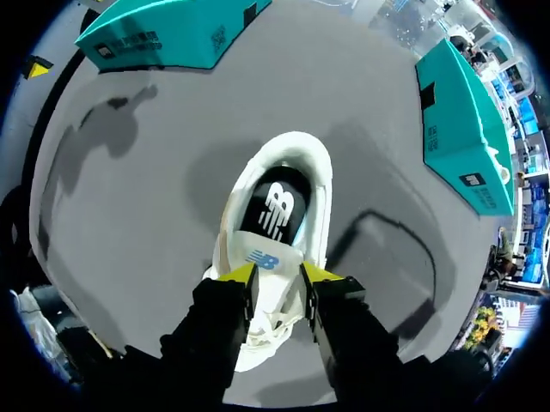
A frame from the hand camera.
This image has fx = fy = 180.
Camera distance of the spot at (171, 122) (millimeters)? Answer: 213 millimeters
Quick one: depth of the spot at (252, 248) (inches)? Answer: 5.3 inches
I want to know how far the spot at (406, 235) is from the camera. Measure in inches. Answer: 9.6 inches
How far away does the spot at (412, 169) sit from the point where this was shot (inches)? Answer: 9.9 inches
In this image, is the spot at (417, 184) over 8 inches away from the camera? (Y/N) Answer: Y
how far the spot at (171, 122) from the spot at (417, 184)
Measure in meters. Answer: 0.407 meters
